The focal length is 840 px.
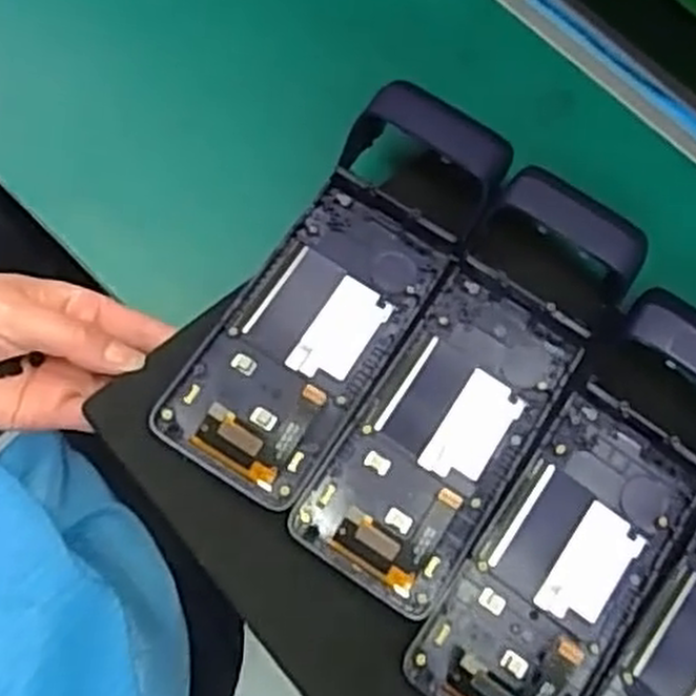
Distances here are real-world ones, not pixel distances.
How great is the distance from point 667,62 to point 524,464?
269mm

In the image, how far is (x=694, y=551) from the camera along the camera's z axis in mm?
417

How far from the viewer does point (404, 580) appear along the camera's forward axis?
1.362ft

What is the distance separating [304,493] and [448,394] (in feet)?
0.29

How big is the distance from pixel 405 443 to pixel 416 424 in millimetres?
11

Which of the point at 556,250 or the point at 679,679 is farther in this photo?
the point at 556,250

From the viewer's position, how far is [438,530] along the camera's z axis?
0.42 meters

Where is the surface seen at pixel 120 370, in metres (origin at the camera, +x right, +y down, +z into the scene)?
(-0.111, 0.010, 0.434)

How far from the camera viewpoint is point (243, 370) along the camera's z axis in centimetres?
43.0

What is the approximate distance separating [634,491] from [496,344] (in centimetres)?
10.1

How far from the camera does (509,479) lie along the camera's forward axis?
0.43m

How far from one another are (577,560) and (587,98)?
27.1 cm

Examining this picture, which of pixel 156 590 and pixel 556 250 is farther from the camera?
pixel 156 590

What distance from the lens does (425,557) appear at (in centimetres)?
41.6

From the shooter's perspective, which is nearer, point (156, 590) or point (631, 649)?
point (631, 649)

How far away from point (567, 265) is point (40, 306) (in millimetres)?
272

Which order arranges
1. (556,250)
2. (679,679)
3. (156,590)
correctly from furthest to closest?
(156,590), (556,250), (679,679)

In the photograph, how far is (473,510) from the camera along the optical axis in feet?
1.38

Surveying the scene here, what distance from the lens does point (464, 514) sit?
0.42m

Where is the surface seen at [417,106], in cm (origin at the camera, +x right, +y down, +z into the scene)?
(3.7, -12.7, 42.9)

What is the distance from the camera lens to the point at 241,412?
0.42 meters

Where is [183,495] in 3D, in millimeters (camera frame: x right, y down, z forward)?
(-76, 68, 419)

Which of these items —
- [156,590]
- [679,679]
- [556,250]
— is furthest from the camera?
[156,590]
